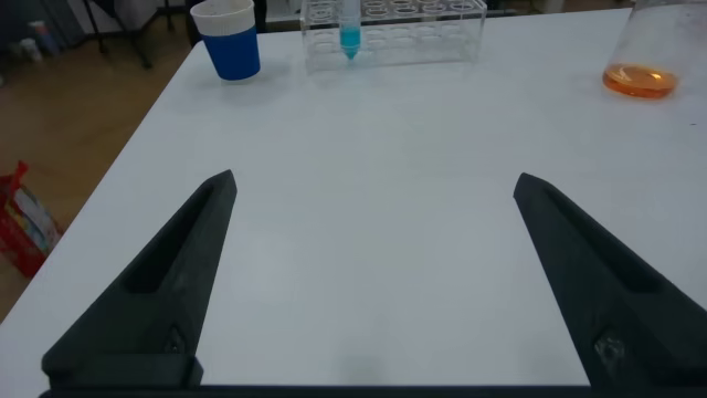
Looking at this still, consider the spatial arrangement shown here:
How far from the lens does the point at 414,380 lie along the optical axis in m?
0.21

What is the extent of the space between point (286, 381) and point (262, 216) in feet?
0.46

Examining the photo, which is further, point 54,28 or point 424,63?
point 54,28

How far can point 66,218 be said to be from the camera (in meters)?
1.35

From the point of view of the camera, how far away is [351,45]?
1.559 feet

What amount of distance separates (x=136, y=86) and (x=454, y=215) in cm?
235.4

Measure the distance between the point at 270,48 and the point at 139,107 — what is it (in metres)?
1.72

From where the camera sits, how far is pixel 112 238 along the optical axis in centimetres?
30.1

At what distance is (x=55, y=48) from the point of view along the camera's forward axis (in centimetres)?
252.0

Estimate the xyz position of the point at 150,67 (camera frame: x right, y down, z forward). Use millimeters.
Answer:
(-1274, -841, 2291)

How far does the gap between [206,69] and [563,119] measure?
47.6cm

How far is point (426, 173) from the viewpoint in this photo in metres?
0.34

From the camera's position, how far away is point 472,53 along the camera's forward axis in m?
0.51

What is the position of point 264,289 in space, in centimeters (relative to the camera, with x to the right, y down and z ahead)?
(-6.0, 6.6, 25.9)

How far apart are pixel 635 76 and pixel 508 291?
0.33 metres

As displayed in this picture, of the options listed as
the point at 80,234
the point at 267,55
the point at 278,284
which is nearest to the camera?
the point at 278,284

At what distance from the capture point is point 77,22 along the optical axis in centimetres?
264.6

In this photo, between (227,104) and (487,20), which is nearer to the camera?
(227,104)

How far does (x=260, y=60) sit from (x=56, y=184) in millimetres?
1469

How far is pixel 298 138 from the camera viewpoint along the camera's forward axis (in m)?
0.39

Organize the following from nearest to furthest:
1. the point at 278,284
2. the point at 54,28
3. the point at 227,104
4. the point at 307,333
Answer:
the point at 307,333, the point at 278,284, the point at 227,104, the point at 54,28

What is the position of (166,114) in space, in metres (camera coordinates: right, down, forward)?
(-0.224, -0.103, 0.438)

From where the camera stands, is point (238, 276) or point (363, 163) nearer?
point (238, 276)
